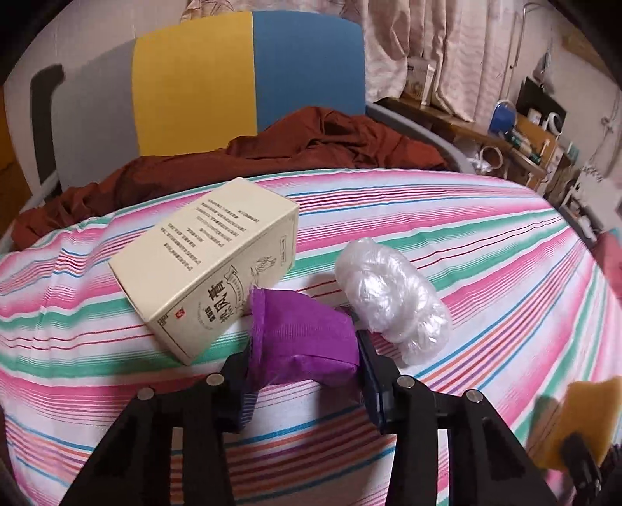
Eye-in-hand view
Query: How much distance lies between the rust-brown cloth at [272, 151] and the striped bedspread at [467, 253], point to point?
Result: The estimated distance from the striped bedspread at [467, 253] to the rust-brown cloth at [272, 151] is 29.0 cm.
Query: camera to the striped bedspread at [467, 253] distance pls
Result: The distance from the camera to the striped bedspread at [467, 253] comes out to 18.7 cm.
Query: If you measured from the camera, would the rust-brown cloth at [272, 151] or the spot at pixel [335, 71] be closer?
Result: Between the rust-brown cloth at [272, 151] and the spot at pixel [335, 71], the one closer to the camera is the rust-brown cloth at [272, 151].
